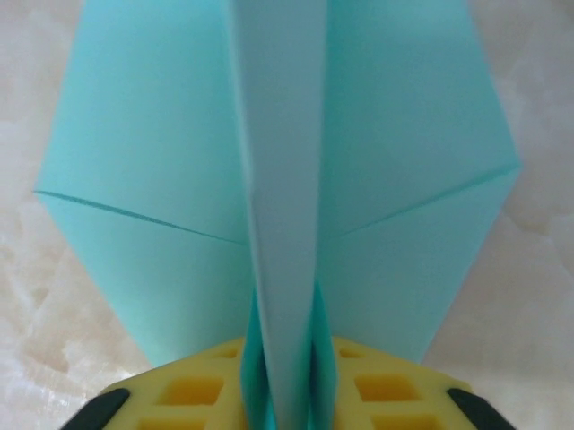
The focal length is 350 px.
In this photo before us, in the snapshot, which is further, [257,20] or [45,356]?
[45,356]

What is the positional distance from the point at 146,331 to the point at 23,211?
1.86 inches

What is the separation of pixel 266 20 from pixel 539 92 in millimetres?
67

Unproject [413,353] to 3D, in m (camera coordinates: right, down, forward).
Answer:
(0.033, 0.035, 0.091)

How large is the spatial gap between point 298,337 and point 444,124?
6.1cm

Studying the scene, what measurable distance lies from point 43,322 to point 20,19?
0.081m

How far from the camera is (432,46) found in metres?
0.082

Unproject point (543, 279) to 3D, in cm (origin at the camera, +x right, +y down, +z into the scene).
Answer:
(6.5, 1.5, 8.8)

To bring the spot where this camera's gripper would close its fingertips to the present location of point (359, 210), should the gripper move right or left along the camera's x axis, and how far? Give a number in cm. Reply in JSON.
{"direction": "right", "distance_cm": 1.7}

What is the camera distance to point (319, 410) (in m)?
0.081

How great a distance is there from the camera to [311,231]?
3.43 inches

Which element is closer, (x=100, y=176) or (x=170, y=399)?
(x=170, y=399)

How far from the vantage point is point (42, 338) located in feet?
0.327

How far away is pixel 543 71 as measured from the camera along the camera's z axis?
0.083 meters

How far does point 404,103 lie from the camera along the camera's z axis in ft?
0.274

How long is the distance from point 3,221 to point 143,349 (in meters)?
0.053

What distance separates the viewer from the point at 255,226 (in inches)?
3.38

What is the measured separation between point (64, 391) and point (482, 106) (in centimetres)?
13.6

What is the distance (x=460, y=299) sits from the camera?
9.0 centimetres

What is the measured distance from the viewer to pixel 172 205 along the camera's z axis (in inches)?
3.55

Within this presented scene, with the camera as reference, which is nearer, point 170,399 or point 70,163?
point 170,399

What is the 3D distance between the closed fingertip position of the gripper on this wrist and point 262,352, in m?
0.010

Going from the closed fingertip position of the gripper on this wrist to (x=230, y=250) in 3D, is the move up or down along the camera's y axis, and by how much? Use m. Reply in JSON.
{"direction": "up", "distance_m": 0.027}

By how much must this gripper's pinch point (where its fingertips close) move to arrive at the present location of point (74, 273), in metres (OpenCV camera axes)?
(-0.059, -0.020, 0.004)

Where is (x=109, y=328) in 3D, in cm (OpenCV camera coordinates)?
(-5.0, 3.1, 9.8)
